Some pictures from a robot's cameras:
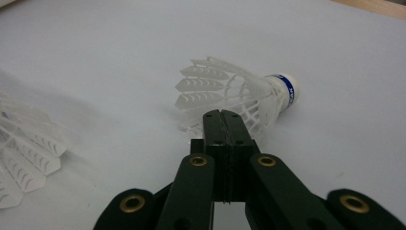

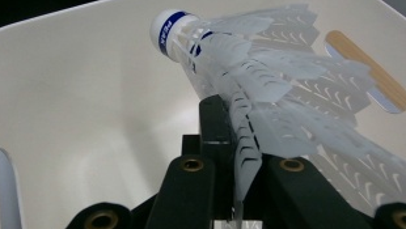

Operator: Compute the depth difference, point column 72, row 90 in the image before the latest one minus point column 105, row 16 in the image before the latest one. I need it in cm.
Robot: -5.3 cm.
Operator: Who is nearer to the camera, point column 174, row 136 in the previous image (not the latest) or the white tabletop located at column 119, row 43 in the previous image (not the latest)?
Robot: Point column 174, row 136 in the previous image (not the latest).
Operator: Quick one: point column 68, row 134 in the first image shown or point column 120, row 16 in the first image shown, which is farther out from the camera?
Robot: Point column 120, row 16 in the first image shown.
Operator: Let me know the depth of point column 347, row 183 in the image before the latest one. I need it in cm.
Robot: 12.3 cm.
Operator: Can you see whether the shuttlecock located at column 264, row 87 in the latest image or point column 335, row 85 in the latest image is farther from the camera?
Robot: Point column 335, row 85 in the latest image.
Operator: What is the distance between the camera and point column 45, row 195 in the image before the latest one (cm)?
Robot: 11.0 cm.
